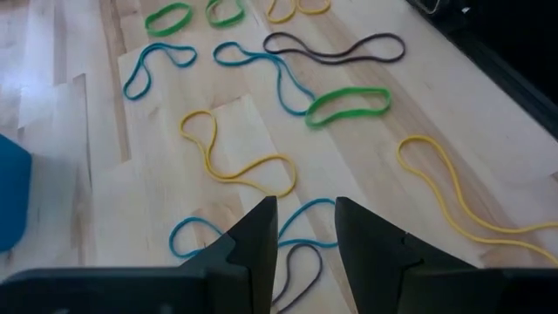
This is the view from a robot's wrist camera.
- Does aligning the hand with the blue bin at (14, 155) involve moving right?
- no
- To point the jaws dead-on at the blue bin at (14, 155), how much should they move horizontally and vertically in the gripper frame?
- left: 27.6 centimetres / down: 3.6 centimetres
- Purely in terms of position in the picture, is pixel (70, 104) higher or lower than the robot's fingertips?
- higher
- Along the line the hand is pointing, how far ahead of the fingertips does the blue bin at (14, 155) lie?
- 16.4 centimetres
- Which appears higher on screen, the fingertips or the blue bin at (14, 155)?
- the blue bin at (14, 155)
